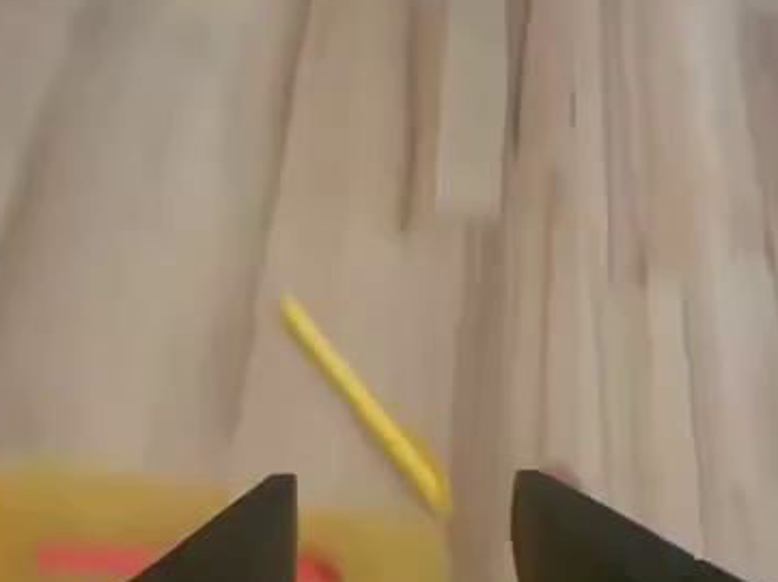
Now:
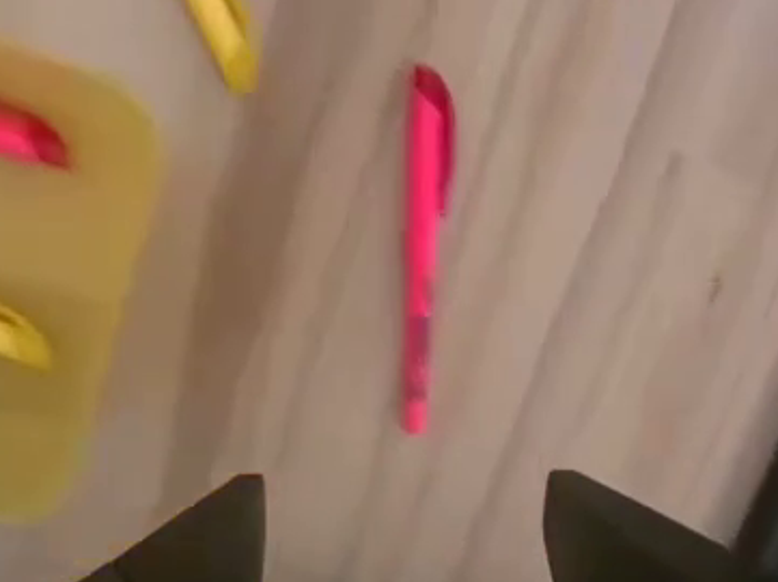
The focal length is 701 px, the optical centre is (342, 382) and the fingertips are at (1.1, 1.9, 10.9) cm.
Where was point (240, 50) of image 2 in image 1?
[440, 490]
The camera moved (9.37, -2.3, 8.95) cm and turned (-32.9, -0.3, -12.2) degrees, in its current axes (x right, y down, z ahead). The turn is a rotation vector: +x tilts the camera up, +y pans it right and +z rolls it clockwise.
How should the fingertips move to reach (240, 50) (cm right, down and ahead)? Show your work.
In image 1: (440, 490)
Lens distortion: small
Without the rotation = (440, 490) rotated by (32.9, 0.3, 12.2) degrees = (470, 93)
Parallax in x = 470 - 240 = 230 px
Pixels from centre = 470 - 342 = 128 px
Depth = (focal length × move right - pixels from centre × move ahead) / parallax = (701 × 9.37 - 128 × 8.95) / 230 = (6568.37 - 1145.6) / 230 = 5422.77 / 230 = 23.6 cm
Right of the camera = (x - centre x) × depth / focal length = (240 - 342) × 23.6 / 701 = -3.4 cm
Down from the camera = (y - centre y) × depth / focal length = (50 - 382) × 23.6 / 701 = -11.2 cm
From the fingertips = (right, down, depth) - fingertips = (-3.4, -11.2, 23.6) - (1.1, 1.9, 10.9) = (-4.5, -13.1, 12.7) cm
Between the fingers? no
